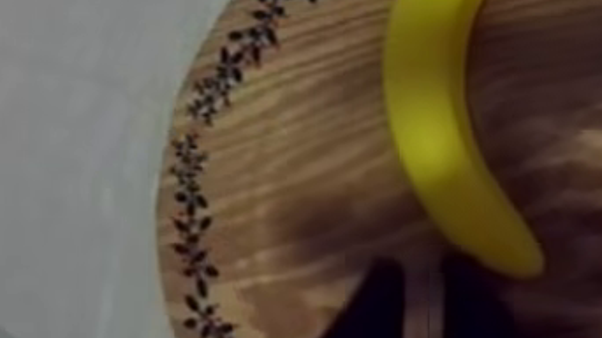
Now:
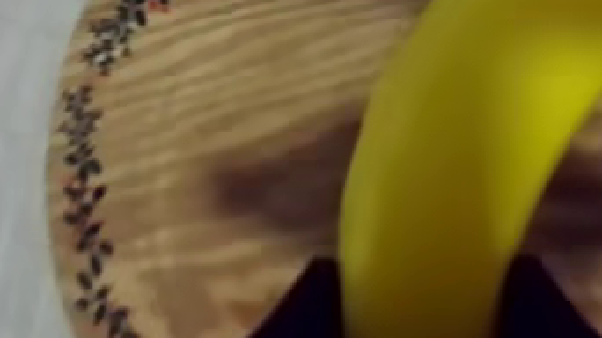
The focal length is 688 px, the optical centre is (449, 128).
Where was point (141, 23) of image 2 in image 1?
[238, 79]
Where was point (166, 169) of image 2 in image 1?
[263, 199]
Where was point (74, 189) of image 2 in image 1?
[183, 222]
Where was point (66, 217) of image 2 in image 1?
[175, 247]
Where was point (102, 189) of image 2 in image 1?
[208, 220]
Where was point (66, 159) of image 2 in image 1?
[175, 197]
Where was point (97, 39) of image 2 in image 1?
[201, 95]
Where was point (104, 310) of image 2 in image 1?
[209, 328]
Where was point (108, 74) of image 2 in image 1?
[210, 123]
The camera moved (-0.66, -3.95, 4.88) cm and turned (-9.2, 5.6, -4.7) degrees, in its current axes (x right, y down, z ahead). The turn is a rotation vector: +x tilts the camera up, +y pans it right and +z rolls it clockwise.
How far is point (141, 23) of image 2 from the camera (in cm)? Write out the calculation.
Match in image 1: (238, 79)
Lens distortion: too large to triangulate
Estimated depth ≈ 23.6 cm
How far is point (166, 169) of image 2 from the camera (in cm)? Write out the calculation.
Match in image 1: (263, 199)
Lens distortion: too large to triangulate
Estimated depth ≈ 24.1 cm
